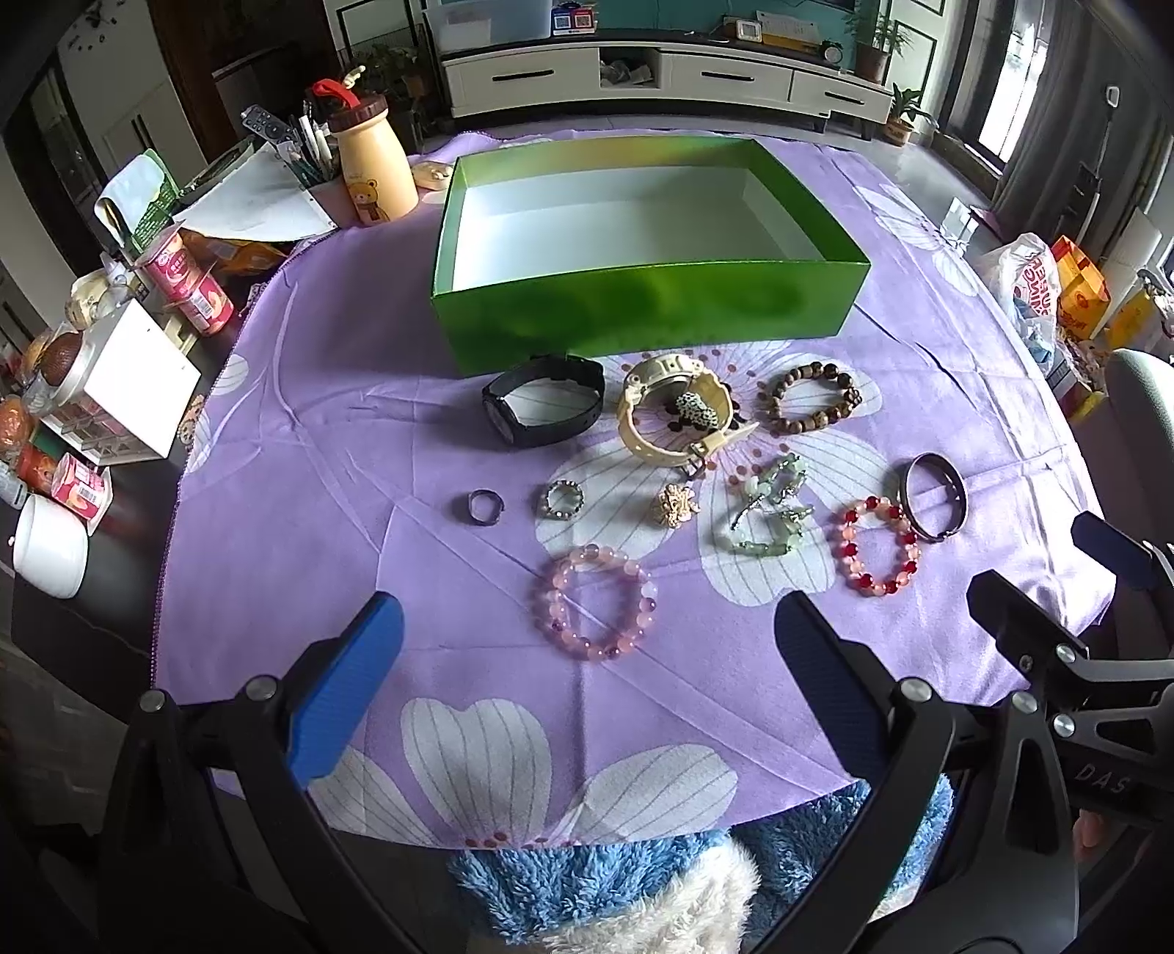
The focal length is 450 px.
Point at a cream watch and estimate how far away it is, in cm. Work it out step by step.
Position in the image: (670, 376)
Edge pixels: (634, 367), (710, 456)
Apparent size = √((710 - 634)² + (456 - 367)²) = 117 px
Actual size ≈ 6.3 cm
Distance = focal length · actual size / apparent size = 450 · 6.3 / 117 = 24.2 cm
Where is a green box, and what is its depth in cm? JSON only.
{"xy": [609, 243], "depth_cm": 34.9}
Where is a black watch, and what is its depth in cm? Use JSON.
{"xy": [585, 372], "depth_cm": 27.3}
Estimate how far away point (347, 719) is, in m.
0.075
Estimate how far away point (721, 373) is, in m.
0.282
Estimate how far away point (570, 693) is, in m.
0.198
